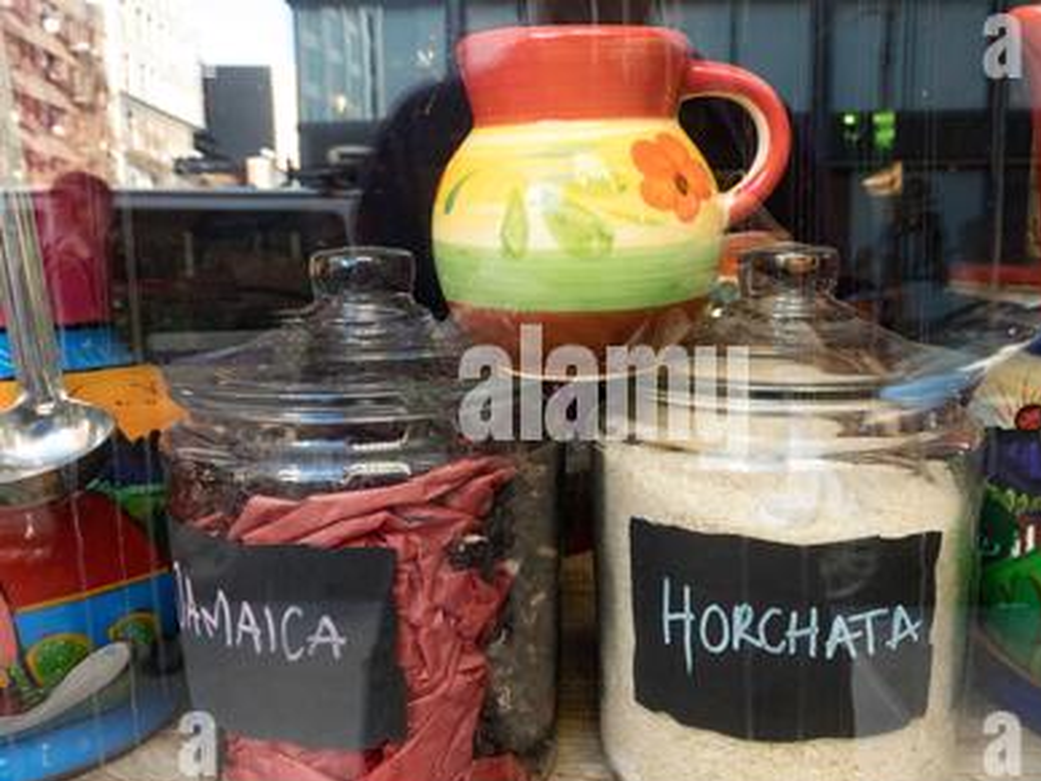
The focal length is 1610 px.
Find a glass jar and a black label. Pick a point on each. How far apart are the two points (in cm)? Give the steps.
Glass jar: at (790, 556), depth: about 72.1 cm
Black label: at (782, 632), depth: about 72.9 cm
Difference in the image plane: about 3.5 cm
Depth difference = 72.9 - 72.1 = 0.8 cm
Total distance = sqrt(difference in the image plane^2 + depth difference^2) = sqrt(3.5^2 + 0.8^2) = 3.6 cm
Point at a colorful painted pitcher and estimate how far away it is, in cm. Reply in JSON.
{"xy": [591, 186], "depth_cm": 70.5}
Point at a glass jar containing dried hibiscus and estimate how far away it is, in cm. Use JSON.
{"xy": [360, 556], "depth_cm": 70.9}
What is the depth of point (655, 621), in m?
0.753
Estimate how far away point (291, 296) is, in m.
0.841
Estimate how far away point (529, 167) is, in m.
0.713
